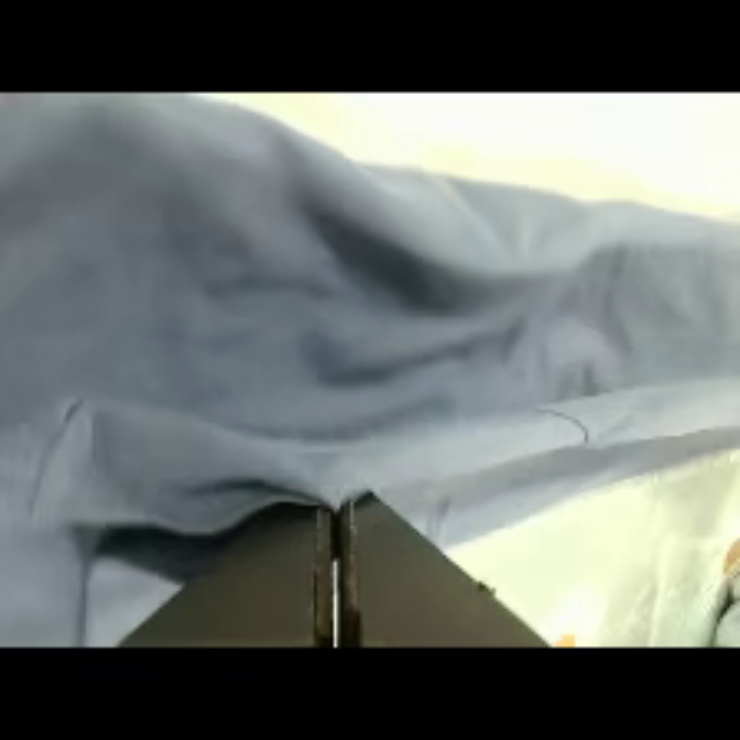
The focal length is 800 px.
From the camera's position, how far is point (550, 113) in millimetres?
343

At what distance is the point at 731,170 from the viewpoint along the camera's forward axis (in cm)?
47.8

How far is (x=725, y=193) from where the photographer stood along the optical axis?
0.479 m

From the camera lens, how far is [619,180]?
0.396 m

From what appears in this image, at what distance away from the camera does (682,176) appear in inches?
17.29

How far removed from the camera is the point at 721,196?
0.478 m

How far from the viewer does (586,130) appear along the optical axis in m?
0.365

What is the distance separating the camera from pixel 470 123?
0.312m
